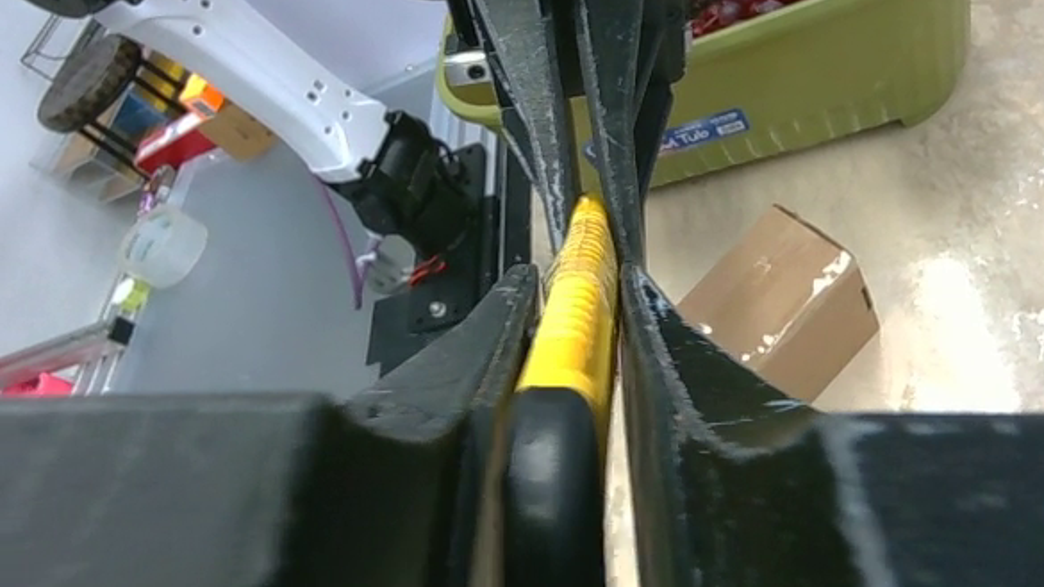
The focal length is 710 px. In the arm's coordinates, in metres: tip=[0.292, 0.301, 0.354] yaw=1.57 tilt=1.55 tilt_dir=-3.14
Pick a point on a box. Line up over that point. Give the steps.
Box: at (782, 304)
Spot straight below the gripper: (848, 564)
Error right in the image ≈ 0.007 m, ignoring height (the point only appears left of the landing spot because of the viewpoint)
Error up in the image ≈ 0.110 m
Image right, in the arm's axes = (cos(yaw), sin(yaw)) = (cos(1.57), sin(1.57)) = (0.001, 1.000)
Image up, in the arm's axes = (-sin(yaw), cos(yaw)) = (-1.000, 0.001)
Move = error right · image right + error up · image up = 0.007 · (0.001, 1.000) + 0.110 · (-1.000, 0.001) = (-0.110, 0.007) m
New position = tip + move = (0.292, 0.301) + (-0.110, 0.007) = (0.182, 0.308) m
Length of the move = √((-0.110)² + 0.007²) = 0.110 m
Lined up before moving (within 0.02 m)? 0.110 ≥ 0.02, so no
